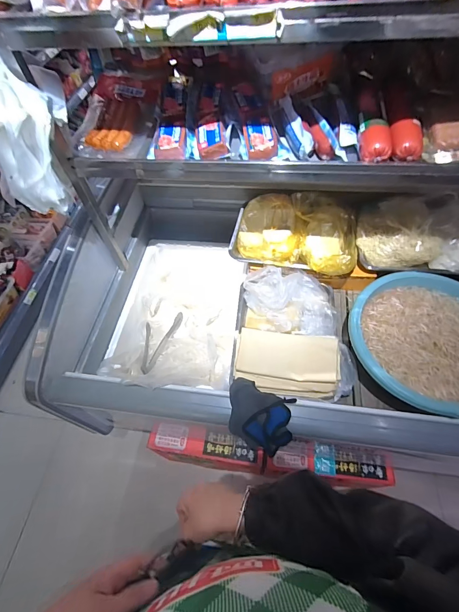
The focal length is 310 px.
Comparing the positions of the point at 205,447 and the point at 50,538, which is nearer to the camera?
the point at 205,447

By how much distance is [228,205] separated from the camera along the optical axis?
123.9 cm

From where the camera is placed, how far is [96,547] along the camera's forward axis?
1.23m

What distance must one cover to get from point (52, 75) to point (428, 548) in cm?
94.0

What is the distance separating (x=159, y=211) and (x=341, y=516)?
1.12 metres

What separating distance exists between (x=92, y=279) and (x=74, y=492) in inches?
39.78

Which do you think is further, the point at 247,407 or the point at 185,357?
the point at 185,357

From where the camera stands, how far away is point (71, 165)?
0.71 m

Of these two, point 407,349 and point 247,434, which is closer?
point 247,434

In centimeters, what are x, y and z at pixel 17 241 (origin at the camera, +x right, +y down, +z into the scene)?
(-119.9, -36.5, 175.9)

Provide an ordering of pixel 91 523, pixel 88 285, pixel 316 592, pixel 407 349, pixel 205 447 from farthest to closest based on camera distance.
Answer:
pixel 91 523 → pixel 205 447 → pixel 88 285 → pixel 407 349 → pixel 316 592

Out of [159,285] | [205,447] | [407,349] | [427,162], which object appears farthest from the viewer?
[159,285]

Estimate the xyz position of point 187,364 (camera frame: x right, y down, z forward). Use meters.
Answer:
(-0.125, 0.175, 0.936)

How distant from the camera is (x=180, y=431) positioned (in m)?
1.06

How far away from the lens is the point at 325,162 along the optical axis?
675 millimetres

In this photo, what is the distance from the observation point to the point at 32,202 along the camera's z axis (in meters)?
0.70

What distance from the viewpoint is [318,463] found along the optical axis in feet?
3.28

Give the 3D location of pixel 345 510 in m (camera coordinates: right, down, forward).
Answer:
(0.127, 0.225, 0.342)

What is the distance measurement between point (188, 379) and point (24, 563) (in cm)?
111.0

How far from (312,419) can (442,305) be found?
0.47 meters

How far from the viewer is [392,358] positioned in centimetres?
76.5

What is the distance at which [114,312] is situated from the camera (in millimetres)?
1008

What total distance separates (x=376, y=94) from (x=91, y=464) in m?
1.63
